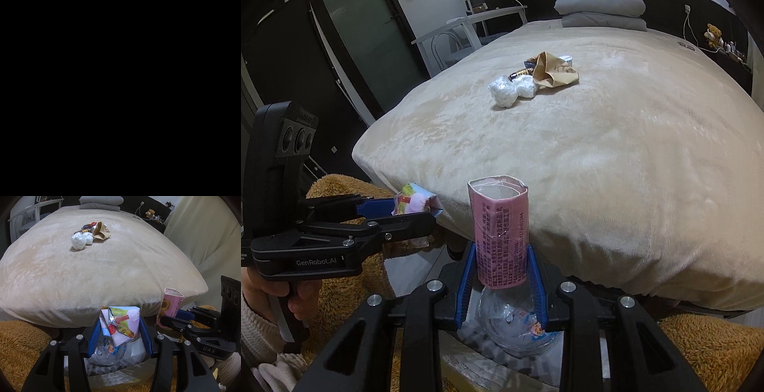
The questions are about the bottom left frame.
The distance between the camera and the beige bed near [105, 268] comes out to 26.4 cm.
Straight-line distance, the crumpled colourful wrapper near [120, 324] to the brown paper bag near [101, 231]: 34.8 cm.
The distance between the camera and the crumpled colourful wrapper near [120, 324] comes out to 9.9 cm.
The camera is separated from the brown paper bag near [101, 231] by 28.9 cm.
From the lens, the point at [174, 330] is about 11.6 cm away.
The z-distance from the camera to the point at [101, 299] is 22.4 cm.
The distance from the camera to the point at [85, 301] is 20.9 cm.
